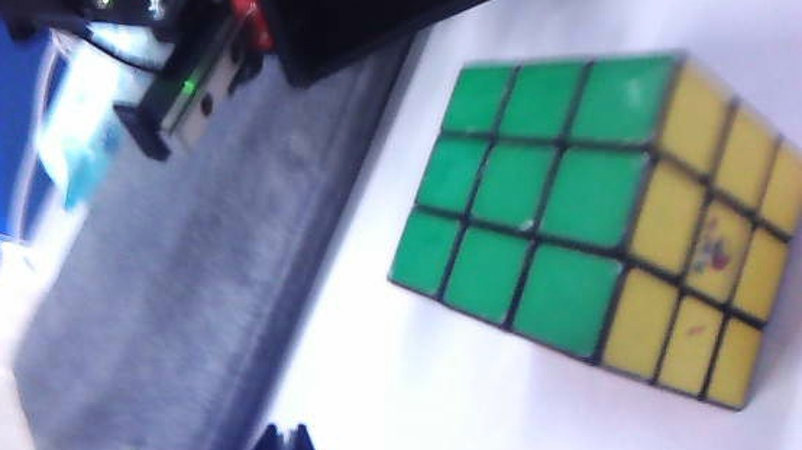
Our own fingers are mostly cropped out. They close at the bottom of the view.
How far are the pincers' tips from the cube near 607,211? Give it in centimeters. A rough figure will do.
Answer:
7
